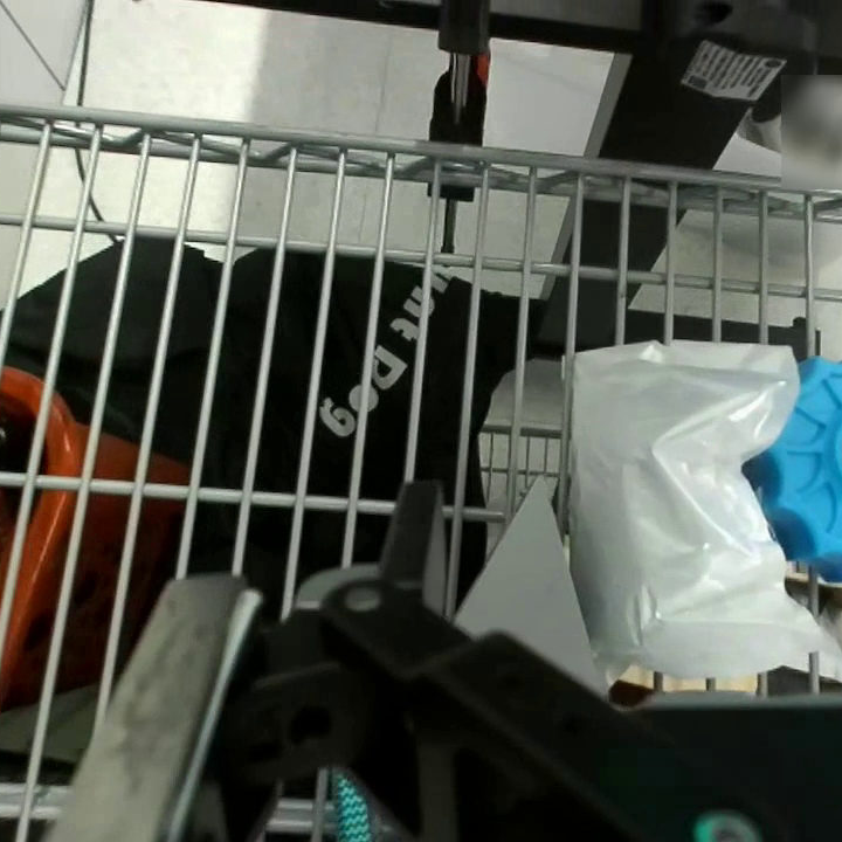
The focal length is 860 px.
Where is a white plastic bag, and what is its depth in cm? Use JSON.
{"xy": [683, 405], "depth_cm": 29.7}
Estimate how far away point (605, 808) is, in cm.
7.1
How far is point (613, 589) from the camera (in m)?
0.29
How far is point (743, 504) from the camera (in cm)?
29.2
